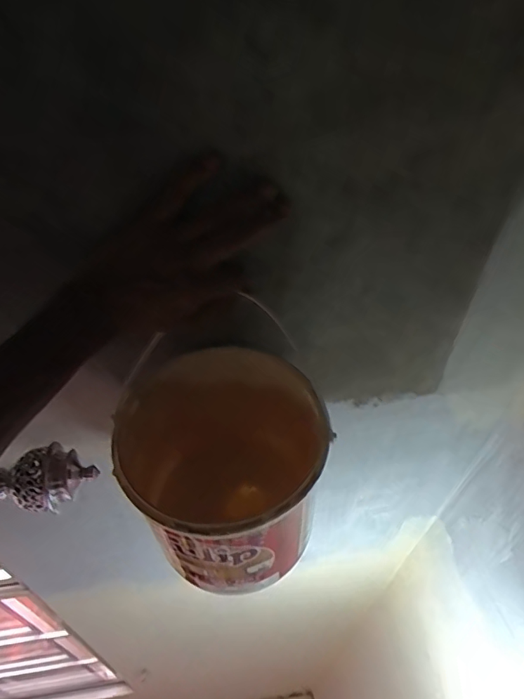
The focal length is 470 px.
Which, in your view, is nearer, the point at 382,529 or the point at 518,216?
the point at 518,216

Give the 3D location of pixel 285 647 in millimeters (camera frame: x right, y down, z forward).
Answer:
(112, 1397, 2221)

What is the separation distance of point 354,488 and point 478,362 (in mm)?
301

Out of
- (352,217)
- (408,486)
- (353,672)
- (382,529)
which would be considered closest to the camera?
(352,217)

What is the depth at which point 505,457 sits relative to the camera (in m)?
0.673

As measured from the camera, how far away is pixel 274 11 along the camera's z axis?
0.927 ft

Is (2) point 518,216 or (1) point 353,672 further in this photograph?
(1) point 353,672

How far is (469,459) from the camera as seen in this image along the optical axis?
2.431 feet

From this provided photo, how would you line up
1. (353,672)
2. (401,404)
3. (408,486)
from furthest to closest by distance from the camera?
(353,672) → (408,486) → (401,404)

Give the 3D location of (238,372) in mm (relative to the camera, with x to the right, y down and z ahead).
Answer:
(-26, 25, 521)

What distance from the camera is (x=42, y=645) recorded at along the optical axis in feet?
4.411

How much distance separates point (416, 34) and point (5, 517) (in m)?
0.761

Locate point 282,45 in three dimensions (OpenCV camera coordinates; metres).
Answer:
(0.013, -0.188, 0.293)

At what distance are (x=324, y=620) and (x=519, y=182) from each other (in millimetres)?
2300

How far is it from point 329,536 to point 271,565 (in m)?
0.486

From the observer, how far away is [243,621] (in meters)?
2.135

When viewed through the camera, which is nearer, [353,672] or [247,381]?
[247,381]

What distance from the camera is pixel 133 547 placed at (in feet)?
2.609

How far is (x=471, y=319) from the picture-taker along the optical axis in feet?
1.653

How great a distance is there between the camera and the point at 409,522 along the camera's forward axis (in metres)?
0.890

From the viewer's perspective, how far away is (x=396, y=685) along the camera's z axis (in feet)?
6.903

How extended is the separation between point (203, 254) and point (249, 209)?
0.161 feet
